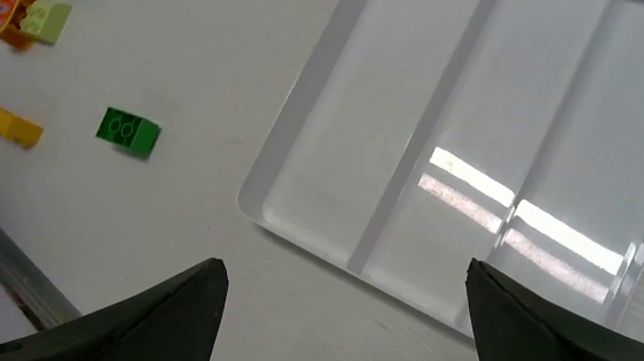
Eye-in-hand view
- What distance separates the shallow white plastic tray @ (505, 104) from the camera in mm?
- Close to 327 mm.
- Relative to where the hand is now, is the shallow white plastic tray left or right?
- Right, that's it.
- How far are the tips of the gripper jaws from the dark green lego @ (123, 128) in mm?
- 352 mm.
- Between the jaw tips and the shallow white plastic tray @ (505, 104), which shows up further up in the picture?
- In the picture, the shallow white plastic tray @ (505, 104) appears further up.
